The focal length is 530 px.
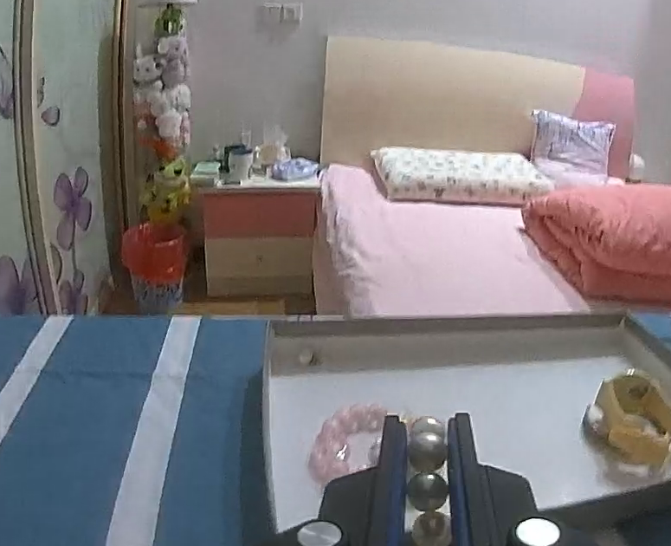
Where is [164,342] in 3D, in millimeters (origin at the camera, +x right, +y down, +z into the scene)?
(-147, 57, 438)

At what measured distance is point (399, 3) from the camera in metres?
2.047

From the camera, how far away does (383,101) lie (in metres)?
2.139

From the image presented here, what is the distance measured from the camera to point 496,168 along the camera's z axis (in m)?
1.995

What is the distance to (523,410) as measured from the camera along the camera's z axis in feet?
1.191

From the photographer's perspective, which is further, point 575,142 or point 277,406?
point 575,142

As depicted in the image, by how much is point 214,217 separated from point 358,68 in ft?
2.737

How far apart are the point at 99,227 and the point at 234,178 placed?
1.897 feet

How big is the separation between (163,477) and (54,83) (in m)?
1.555

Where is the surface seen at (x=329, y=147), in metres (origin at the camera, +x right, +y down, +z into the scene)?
(-0.034, -0.521, 2.190)

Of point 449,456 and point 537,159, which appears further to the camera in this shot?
point 537,159

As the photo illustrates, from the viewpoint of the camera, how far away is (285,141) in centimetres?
223.1

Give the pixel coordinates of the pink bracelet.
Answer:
[347, 439]

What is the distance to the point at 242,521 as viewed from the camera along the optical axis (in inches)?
10.60

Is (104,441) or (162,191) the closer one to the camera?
(104,441)

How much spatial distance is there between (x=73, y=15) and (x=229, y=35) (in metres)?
0.726

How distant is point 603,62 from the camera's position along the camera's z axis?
218.7 centimetres

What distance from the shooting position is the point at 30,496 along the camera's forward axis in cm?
26.8
